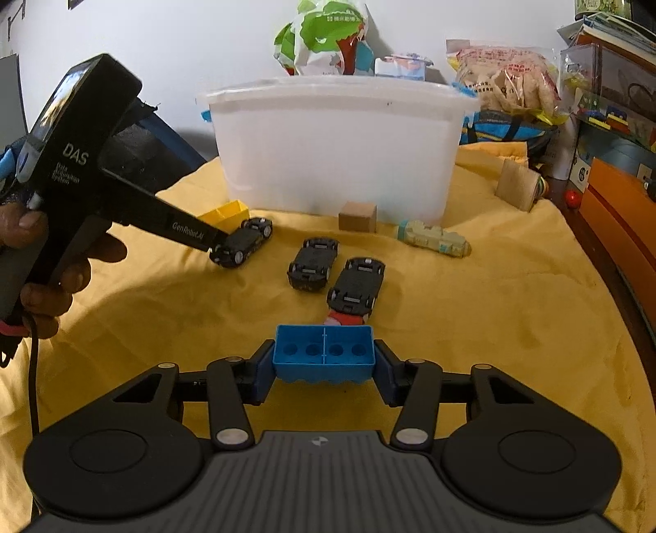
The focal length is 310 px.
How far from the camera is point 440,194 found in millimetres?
268

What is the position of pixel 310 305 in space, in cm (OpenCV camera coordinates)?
(-1.0, 2.2, 21.3)

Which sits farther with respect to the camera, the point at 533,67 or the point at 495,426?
the point at 533,67

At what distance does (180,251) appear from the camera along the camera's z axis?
0.267m

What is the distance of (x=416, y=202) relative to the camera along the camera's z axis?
0.278 metres

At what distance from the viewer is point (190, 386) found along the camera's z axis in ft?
0.269

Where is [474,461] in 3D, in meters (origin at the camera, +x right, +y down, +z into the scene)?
(0.029, 0.036, 0.046)

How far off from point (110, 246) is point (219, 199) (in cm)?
19.8

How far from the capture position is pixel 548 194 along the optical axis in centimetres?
42.9

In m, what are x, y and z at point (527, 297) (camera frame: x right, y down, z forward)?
(0.161, 0.018, 0.205)

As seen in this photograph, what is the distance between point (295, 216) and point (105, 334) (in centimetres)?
21.7

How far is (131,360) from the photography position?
16.7 centimetres

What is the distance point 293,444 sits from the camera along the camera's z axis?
2.17 inches

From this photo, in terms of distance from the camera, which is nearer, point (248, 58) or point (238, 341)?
point (238, 341)

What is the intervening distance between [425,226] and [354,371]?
7.42 inches

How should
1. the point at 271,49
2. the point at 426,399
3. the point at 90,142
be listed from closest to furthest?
the point at 426,399
the point at 90,142
the point at 271,49

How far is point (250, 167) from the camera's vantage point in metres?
0.298

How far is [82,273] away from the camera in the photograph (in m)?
0.145

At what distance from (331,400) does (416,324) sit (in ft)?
0.260

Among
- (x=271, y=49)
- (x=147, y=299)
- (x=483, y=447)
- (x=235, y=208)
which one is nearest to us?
(x=483, y=447)

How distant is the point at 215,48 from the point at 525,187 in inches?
35.73

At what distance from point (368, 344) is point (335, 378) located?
0.021 m
